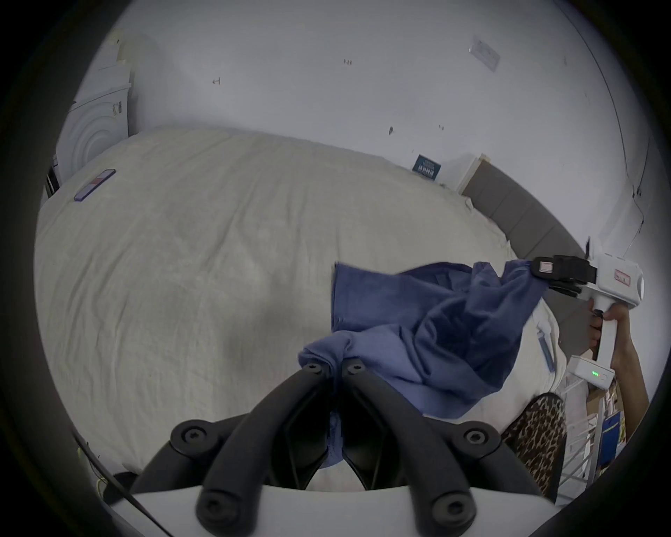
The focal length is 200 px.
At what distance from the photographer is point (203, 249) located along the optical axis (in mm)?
260

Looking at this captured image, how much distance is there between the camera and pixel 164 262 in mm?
221

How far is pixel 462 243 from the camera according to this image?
54.9cm

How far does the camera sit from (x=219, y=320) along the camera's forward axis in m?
0.209

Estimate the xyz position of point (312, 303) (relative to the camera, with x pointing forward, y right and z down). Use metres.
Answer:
(0.269, -0.032, 0.047)

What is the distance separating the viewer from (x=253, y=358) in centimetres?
19.6

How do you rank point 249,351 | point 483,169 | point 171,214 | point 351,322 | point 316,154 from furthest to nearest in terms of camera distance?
point 483,169
point 316,154
point 171,214
point 351,322
point 249,351

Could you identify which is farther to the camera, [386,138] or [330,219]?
[386,138]

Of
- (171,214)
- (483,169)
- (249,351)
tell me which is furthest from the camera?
(483,169)

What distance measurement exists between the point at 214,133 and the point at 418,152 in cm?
108.6

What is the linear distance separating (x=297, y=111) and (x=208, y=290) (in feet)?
3.293

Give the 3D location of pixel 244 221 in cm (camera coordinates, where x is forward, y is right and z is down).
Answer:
(32.3, -16.4, -8.5)

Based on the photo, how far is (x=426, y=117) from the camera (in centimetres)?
81.1

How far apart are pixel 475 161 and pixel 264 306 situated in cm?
142.9

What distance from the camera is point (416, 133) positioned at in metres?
0.887

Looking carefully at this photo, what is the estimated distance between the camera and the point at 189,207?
302 mm

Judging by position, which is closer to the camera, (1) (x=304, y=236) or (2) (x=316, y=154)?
(1) (x=304, y=236)

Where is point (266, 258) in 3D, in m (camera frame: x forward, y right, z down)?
(0.290, -0.106, -0.015)

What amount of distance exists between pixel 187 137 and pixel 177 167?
0.366 m

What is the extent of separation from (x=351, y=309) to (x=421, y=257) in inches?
9.69

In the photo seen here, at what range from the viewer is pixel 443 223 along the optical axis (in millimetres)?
590

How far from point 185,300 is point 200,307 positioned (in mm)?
24

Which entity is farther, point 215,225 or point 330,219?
point 330,219
